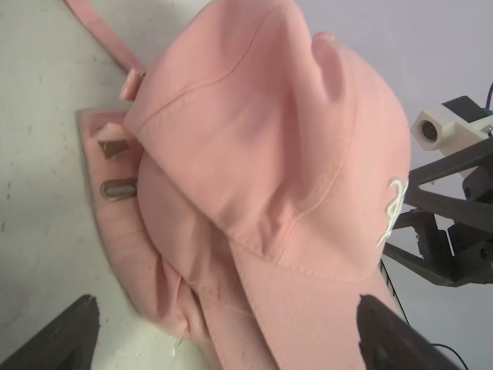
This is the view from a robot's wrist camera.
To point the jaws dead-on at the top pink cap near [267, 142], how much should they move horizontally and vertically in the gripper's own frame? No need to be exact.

Right by 0.02 m, up by 0.04 m.

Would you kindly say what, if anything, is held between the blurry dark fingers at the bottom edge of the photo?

Nothing appears to be held

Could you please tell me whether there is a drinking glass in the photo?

No, there is no drinking glass in view.

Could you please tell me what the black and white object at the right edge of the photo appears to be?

It appears to be part of another robotic arm or gripper, with dark fingers and a white body.

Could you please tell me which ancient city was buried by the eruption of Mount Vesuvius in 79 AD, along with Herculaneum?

Pompeii

